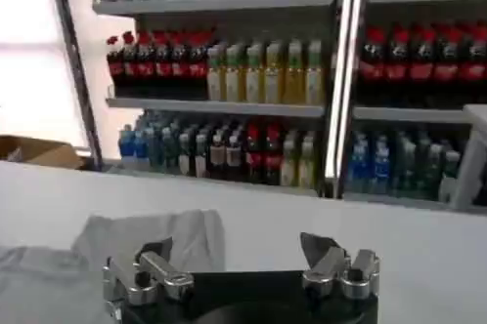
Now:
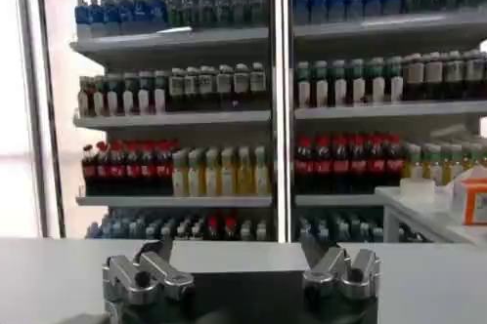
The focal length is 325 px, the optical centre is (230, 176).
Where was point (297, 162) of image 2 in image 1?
[362, 64]
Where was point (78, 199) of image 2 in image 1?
[108, 100]
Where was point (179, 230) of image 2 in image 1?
[215, 139]
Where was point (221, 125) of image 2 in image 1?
[269, 10]
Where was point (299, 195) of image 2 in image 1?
[359, 106]
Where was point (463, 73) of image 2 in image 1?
out of view
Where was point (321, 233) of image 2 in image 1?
[379, 153]
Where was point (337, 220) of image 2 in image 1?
[402, 137]
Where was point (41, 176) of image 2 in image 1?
[75, 68]
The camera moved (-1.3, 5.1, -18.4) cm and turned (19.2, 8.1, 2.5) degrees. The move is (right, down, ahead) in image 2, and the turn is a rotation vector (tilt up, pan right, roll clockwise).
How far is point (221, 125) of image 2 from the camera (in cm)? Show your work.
In image 1: (269, 10)
Lens distortion: small
Without the rotation = (269, 10) rotated by (-19.2, -8.1, -2.5) degrees = (217, 131)
Parallax in y = 131 - 125 = 6 px, too small to triangulate
Estimated depth ~ 170.2 cm
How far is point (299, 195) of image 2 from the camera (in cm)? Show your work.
In image 1: (359, 106)
Lens distortion: small
Without the rotation = (359, 106) rotated by (-19.2, -8.1, -2.5) degrees = (306, 213)
Parallax in y = 213 - 195 = 18 px
Pixels from centre = 213 - 176 = 37 px
Depth = (focal length * move down - pixels from centre * move ahead) / parallax = (325 * 5.1 - 37 * (-18.4)) / 18 = (1657.5 - (-680.8)) / 18 = 2338.3 / 18 = 129.9 cm
